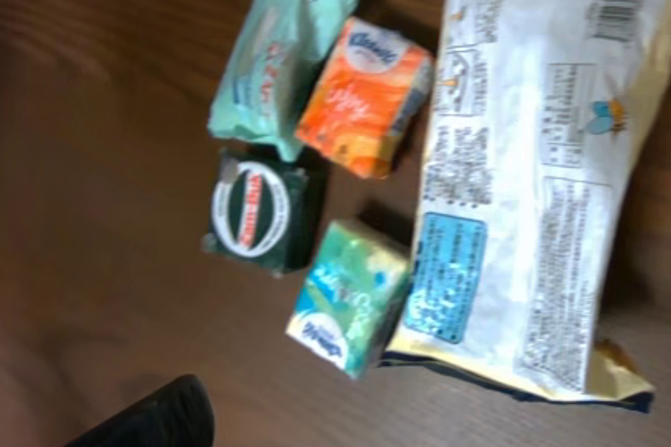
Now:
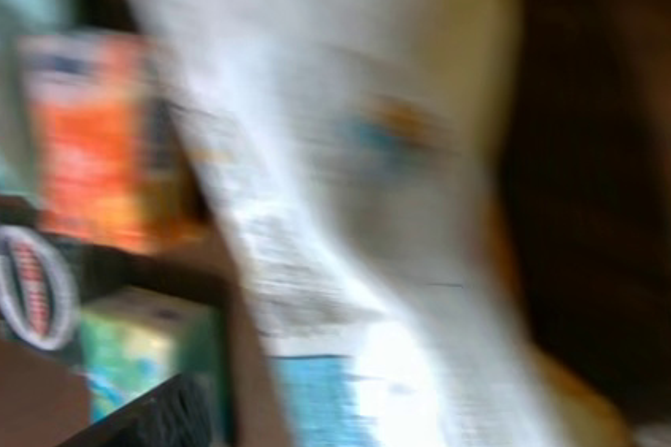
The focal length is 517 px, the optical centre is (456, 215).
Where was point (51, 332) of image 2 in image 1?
[260, 243]
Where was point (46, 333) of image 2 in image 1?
[254, 244]
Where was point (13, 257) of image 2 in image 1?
[245, 186]
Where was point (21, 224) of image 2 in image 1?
[262, 161]
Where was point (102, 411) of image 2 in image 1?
[297, 299]
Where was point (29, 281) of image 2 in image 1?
[251, 204]
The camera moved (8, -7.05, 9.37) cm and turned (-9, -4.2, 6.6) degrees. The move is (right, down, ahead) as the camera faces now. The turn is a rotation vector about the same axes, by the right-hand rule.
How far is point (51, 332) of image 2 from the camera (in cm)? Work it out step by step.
In image 1: (260, 243)
Lens distortion: small
Without the rotation = (260, 243) rotated by (9, 4.2, -6.6) degrees = (302, 182)
Parallax in x = 302 - 51 = 251 px
Pixels from centre = 302 - 456 = -154 px
Depth = (focal length * move right - pixels from centre * move ahead) / parallax = (517 * 8 - (-154) * 9.37) / 251 = (4136 - (-1442.98)) / 251 = 5578.98 / 251 = 22.2 cm
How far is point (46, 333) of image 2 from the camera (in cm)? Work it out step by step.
In image 1: (254, 244)
Lens distortion: small
Without the rotation = (254, 244) rotated by (9, 4.2, -6.6) degrees = (296, 183)
Parallax in x = 296 - 46 = 250 px
Pixels from centre = 296 - 456 = -160 px
Depth = (focal length * move right - pixels from centre * move ahead) / parallax = (517 * 8 - (-160) * 9.37) / 250 = (4136 - (-1499.2)) / 250 = 5635.2 / 250 = 22.5 cm
